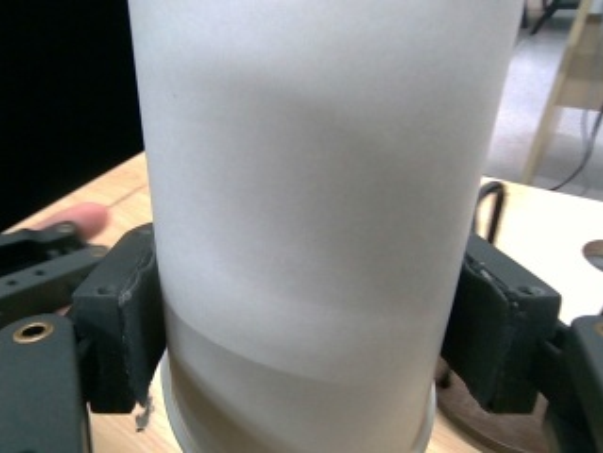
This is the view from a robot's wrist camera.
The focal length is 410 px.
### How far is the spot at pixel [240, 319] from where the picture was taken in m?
0.062 meters.

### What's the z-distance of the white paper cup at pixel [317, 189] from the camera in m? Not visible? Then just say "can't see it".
0.052 meters.

